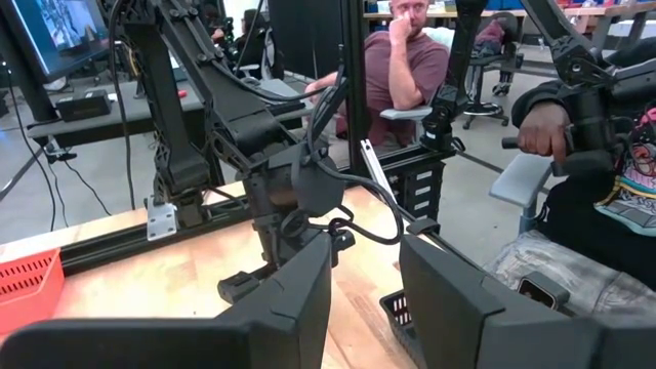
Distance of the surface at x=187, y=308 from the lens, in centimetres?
I'd say 47.4 centimetres.
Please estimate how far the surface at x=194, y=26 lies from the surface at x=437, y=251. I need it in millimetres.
Straight line: 412 millimetres.
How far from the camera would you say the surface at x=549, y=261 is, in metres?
I'd estimate 0.653 metres.
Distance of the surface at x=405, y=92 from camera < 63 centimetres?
no
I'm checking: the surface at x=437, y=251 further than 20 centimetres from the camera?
no
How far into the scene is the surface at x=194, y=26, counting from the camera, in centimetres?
That's 38.9 centimetres.
